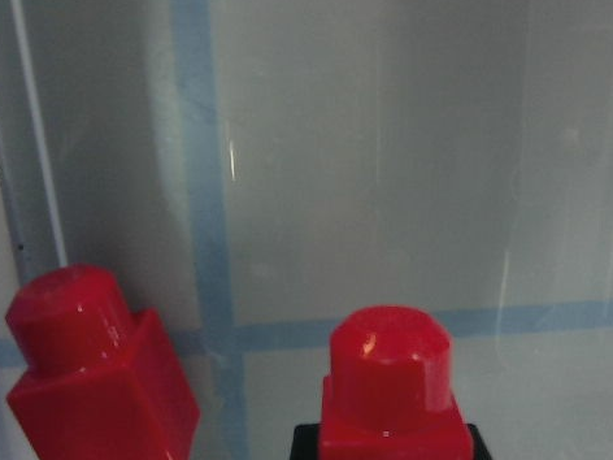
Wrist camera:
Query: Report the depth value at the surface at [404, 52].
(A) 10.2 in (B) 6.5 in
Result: B
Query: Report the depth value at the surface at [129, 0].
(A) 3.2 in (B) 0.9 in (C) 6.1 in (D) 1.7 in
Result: C
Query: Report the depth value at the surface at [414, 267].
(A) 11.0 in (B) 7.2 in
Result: B
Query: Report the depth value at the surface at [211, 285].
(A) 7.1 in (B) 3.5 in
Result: A
